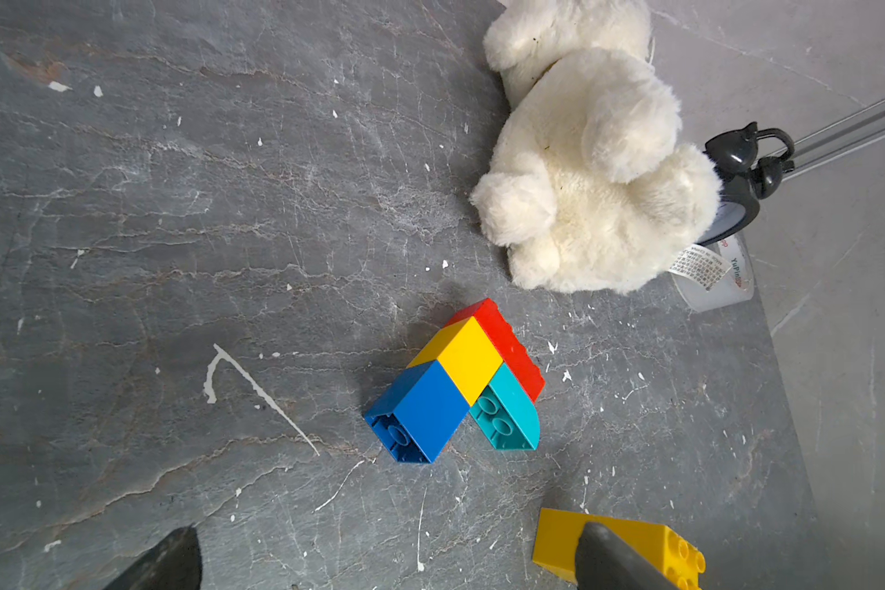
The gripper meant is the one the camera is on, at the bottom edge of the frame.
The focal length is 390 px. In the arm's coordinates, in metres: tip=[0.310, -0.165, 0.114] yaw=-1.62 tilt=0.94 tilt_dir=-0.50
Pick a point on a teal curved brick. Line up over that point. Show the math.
Teal curved brick: at (510, 409)
Where the gripper would land: (274, 520)
Gap right in the picture: about 0.121 m
Gap up in the picture: about 0.052 m
Picture right, in the arm's axes = (cos(yaw), sin(yaw)) = (cos(-1.62), sin(-1.62)) = (-0.049, -0.999)
Picture up, in the arm's axes = (-sin(yaw), cos(yaw)) = (0.999, -0.049)
Move = gap right * picture right + gap up * picture up = 0.121 * (-0.049, -0.999) + 0.052 * (0.999, -0.049) = (0.046, -0.123) m
Target = tip + move = (0.310, -0.165) + (0.046, -0.123) = (0.356, -0.288) m
Distance to move = sqrt(0.046^2 + (-0.123)^2) = 0.131 m
Lined up to begin with (within 0.02 m)? 0.131 >= 0.02, so no
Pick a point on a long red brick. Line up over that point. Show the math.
Long red brick: at (508, 343)
Where the gripper would land: (274, 520)
Gap right in the picture: about 0.123 m
Gap up in the picture: about 0.089 m
Picture right, in the arm's axes = (cos(yaw), sin(yaw)) = (cos(-1.62), sin(-1.62)) = (-0.049, -0.999)
Picture up, in the arm's axes = (-sin(yaw), cos(yaw)) = (0.999, -0.049)
Move = gap right * picture right + gap up * picture up = 0.123 * (-0.049, -0.999) + 0.089 * (0.999, -0.049) = (0.083, -0.127) m
Target = tip + move = (0.310, -0.165) + (0.083, -0.127) = (0.393, -0.292) m
Distance to move = sqrt(0.083^2 + (-0.127)^2) = 0.152 m
Lined up to begin with (within 0.02 m)? 0.152 >= 0.02, so no
